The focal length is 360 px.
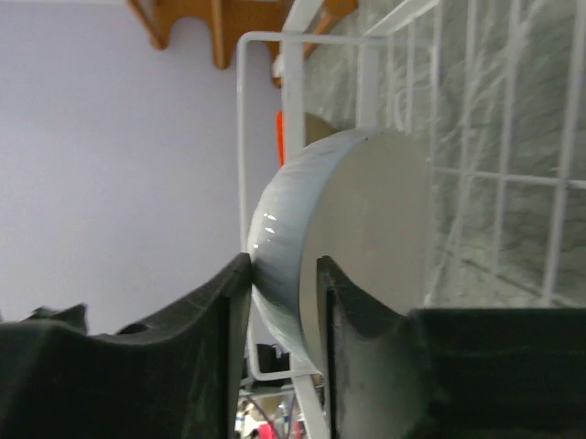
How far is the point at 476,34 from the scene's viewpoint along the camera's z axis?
0.699 ft

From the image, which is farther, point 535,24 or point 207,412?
point 535,24

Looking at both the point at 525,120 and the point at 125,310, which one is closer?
the point at 525,120

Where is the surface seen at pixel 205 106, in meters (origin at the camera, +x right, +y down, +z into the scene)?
(-0.230, -0.269, 0.874)

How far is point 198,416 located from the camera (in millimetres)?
71

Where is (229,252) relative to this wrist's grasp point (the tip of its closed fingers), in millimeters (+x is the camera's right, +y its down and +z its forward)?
(-183, 78, 802)

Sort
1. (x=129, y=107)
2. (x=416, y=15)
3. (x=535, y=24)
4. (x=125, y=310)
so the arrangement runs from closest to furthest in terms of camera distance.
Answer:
(x=535, y=24) < (x=416, y=15) < (x=129, y=107) < (x=125, y=310)

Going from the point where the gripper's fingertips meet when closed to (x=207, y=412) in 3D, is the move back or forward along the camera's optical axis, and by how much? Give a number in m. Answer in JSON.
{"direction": "back", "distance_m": 0.075}

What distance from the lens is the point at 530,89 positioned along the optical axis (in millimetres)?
178

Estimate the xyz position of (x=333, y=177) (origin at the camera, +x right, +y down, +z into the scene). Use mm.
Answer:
(13, -15, 142)

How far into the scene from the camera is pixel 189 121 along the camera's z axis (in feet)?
2.865

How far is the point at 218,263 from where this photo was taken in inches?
37.44

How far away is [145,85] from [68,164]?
25.8 cm

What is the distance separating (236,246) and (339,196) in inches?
32.55

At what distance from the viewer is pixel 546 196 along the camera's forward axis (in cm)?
17.2

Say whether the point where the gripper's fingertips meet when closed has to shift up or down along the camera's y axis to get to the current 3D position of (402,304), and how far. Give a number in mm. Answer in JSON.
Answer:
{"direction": "down", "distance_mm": 31}

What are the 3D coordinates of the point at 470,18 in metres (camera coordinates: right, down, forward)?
(0.104, -0.121, 0.218)

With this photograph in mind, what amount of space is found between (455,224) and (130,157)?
0.816 metres

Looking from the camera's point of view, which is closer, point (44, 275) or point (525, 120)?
point (525, 120)

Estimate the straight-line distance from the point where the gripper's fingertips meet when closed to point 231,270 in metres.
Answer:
0.038

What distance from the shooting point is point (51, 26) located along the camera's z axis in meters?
0.781

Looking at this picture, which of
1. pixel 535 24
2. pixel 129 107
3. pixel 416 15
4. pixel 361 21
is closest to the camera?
pixel 535 24

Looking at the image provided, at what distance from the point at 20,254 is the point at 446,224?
98.0 centimetres

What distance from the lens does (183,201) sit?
905 mm

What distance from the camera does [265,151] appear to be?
921mm

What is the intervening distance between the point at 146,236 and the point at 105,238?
0.318ft

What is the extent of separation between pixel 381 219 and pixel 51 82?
91.6cm
